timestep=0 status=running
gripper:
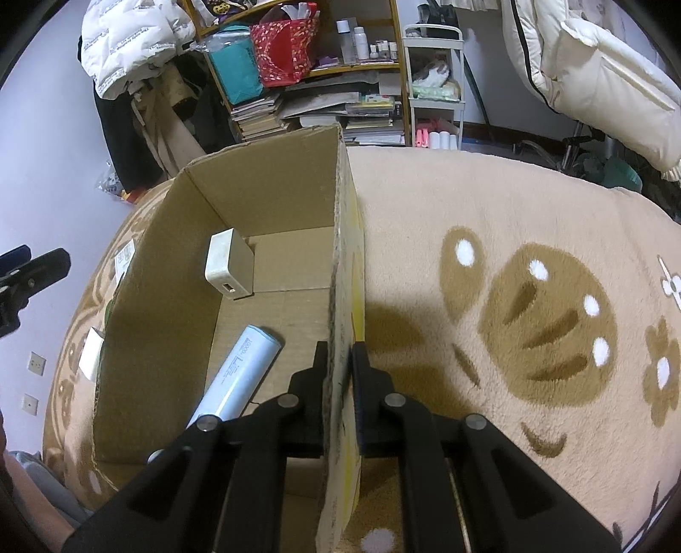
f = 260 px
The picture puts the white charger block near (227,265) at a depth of 0.20 m.
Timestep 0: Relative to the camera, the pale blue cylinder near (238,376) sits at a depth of 0.17 m.
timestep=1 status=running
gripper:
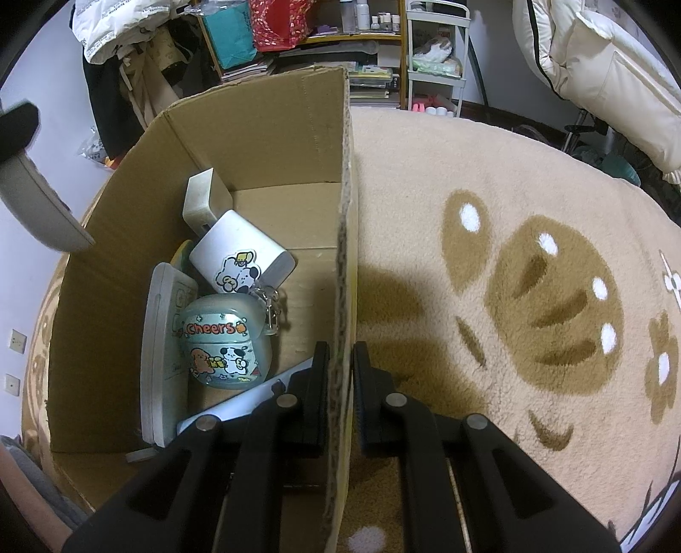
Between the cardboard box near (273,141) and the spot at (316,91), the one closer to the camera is the spot at (316,91).
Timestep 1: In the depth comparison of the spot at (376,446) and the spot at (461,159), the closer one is the spot at (376,446).
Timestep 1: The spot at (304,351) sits 0.16 m from the camera.
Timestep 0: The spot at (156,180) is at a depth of 0.86 m.
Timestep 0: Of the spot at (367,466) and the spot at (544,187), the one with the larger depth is the spot at (544,187).
